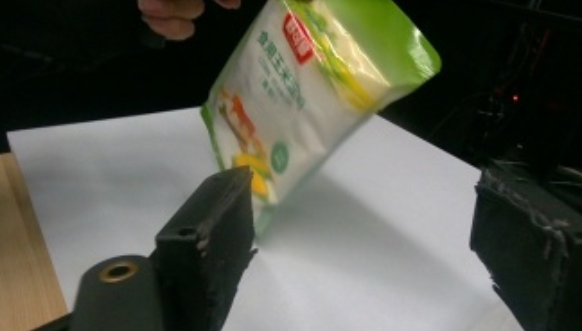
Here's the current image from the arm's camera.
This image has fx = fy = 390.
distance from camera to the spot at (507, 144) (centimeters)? 206.4
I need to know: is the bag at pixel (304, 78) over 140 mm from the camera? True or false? true
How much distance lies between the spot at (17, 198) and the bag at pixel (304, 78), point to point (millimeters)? 343
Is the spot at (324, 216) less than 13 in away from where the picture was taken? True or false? false
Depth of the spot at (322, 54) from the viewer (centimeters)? 26.8
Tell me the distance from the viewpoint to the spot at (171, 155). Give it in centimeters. 49.6
